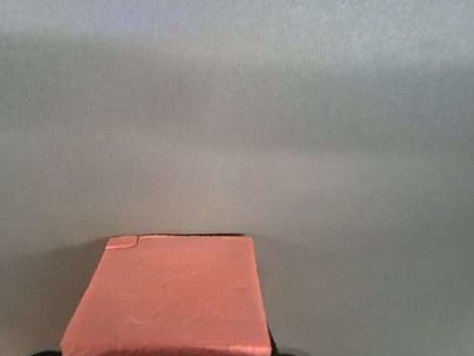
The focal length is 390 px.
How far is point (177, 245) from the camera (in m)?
0.154
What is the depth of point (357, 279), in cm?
17.6
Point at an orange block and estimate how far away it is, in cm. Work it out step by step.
Pixel: (166, 344)
Opposite edges: (66, 330), (267, 330)
Size in pixels = 267 - 66 = 201 px
Real size: about 5.7 cm
Distance from the camera = focal length * real size / size in pixels = 390 * 5.7 / 201 = 11.1 cm
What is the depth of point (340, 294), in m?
0.178
